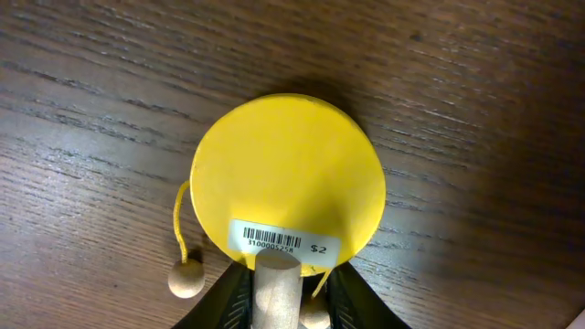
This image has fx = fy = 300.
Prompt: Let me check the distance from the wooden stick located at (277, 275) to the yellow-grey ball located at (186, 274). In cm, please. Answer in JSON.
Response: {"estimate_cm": 3.7}

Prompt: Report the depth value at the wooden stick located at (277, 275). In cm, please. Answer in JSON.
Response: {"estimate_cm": 7.6}

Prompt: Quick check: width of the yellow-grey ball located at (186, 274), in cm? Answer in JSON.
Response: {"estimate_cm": 1.1}

